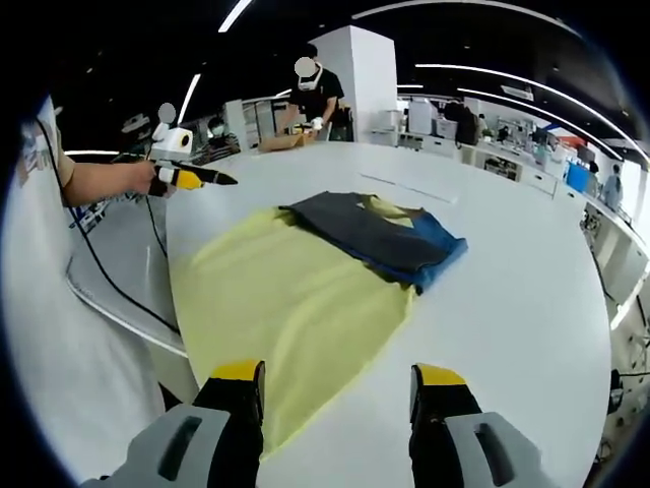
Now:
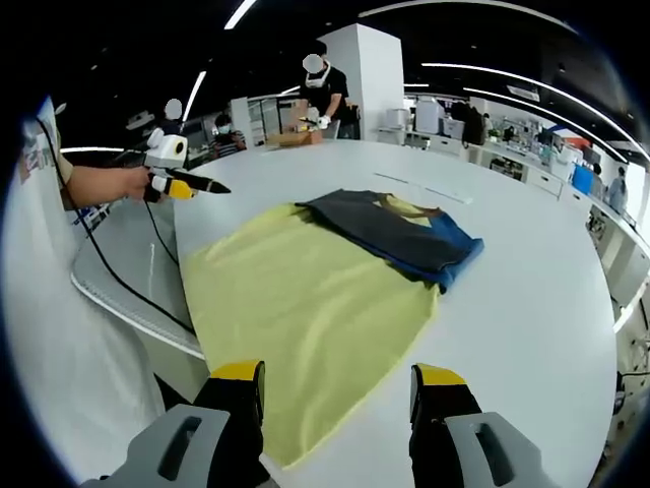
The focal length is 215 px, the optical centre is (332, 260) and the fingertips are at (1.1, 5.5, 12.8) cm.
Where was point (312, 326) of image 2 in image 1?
[291, 327]
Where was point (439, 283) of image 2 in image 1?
[415, 284]
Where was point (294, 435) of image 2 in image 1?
[267, 431]
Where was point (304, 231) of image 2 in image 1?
[286, 234]
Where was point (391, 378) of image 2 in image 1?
[362, 379]
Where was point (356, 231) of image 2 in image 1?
[337, 233]
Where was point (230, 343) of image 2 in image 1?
[213, 343]
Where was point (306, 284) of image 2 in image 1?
[286, 286]
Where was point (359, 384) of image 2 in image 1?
[330, 384]
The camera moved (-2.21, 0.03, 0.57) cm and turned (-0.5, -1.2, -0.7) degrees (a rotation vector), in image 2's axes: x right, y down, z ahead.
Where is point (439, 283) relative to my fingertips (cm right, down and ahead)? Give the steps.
Match in image 1: (415, 284)
Lens distortion: too large to triangulate
Depth ≈ 22.7 cm
Right of the camera ≈ 12.4 cm
Down from the camera ≈ 2.6 cm
From the fingertips = (right, down, depth) - fingertips = (12.4, 2.6, 22.7) - (1.1, 5.5, 12.8) = (11.3, -2.9, 9.9) cm
If I closed now, would that point be between the fingertips? no
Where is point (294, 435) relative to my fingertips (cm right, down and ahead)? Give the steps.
Match in image 1: (267, 431)
Lens distortion: too large to triangulate
Depth ≈ 12.3 cm
Right of the camera ≈ -2.9 cm
Down from the camera ≈ 13.4 cm
From the fingertips = (right, down, depth) - fingertips = (-2.9, 13.4, 12.3) - (1.1, 5.5, 12.8) = (-4.0, 7.9, -0.5) cm
If I closed now, would that point be between the fingertips? no
